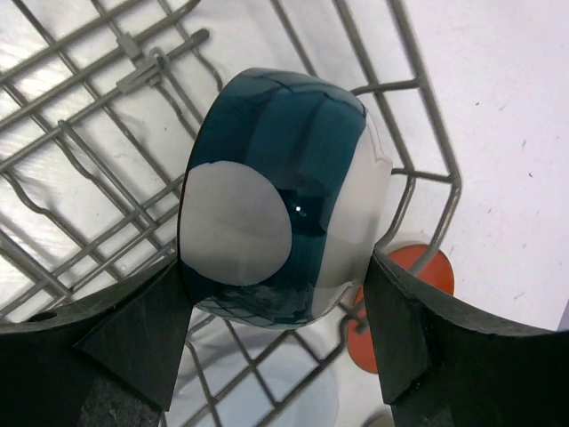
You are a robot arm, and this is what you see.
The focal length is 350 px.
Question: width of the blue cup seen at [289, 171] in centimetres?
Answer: 6.9

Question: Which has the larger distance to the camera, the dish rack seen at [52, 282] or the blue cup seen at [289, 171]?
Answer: dish rack

